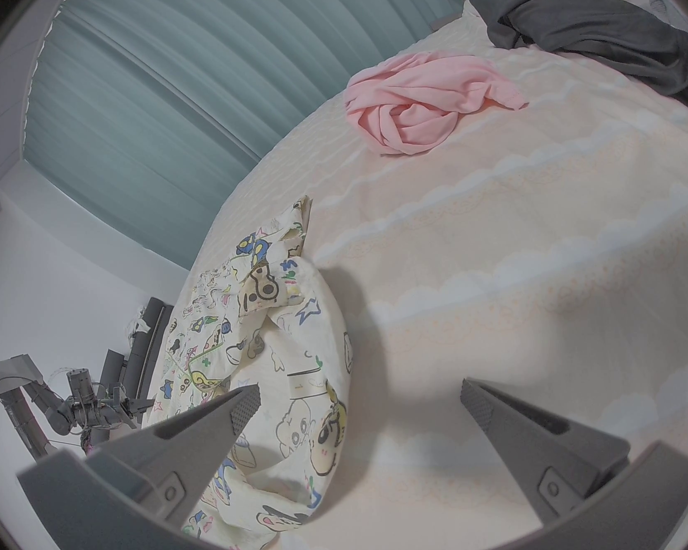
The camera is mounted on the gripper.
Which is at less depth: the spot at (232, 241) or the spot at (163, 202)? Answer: The spot at (232, 241)
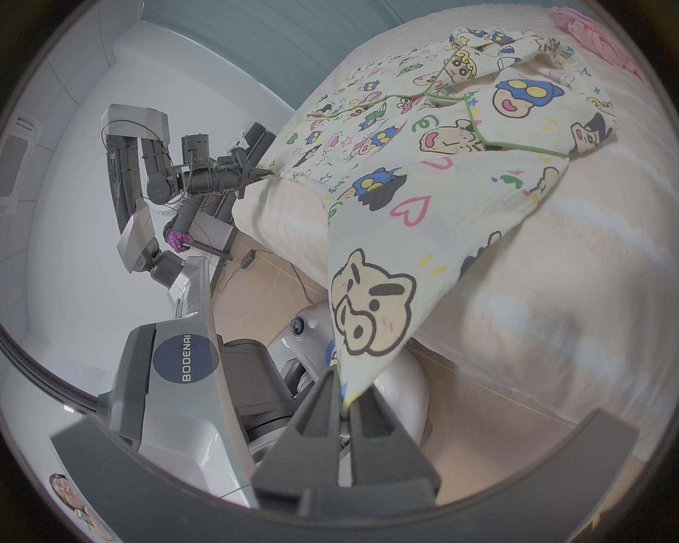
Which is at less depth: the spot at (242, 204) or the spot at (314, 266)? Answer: The spot at (314, 266)
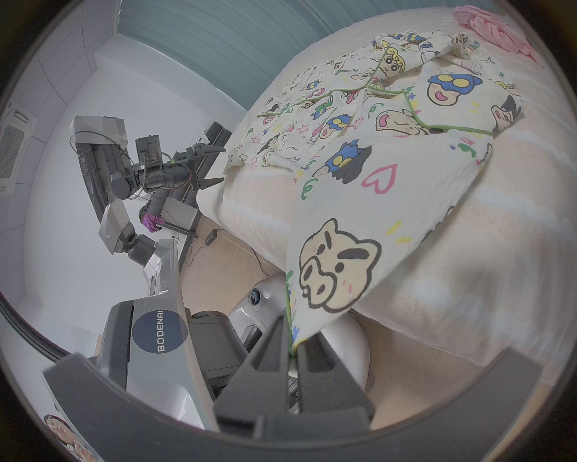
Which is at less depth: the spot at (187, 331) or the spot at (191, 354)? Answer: The spot at (191, 354)
